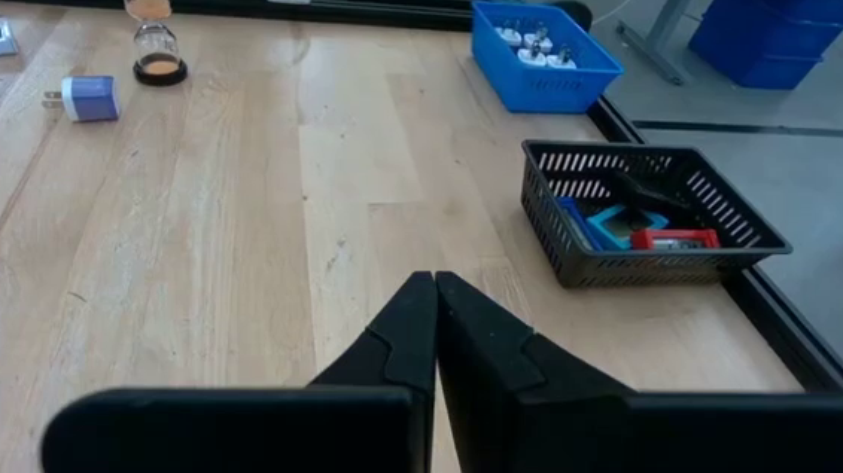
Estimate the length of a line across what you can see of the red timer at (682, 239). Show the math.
Physical size ≈ 6.3 cm
Edges: (630, 239), (717, 239)
Size in pixels = 717 − 630 = 87 px
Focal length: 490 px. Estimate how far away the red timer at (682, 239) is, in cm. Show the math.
Distance from the camera = focal length × physical size / size in pixels = 490 × 6.3 / 87 = 35.5 cm
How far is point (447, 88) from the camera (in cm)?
50.4
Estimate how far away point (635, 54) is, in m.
2.75
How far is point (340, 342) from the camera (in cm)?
27.7
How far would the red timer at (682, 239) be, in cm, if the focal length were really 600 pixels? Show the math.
Distance from the camera = focal length × physical size / size in pixels = 600 × 6.3 / 87 = 43.4 cm
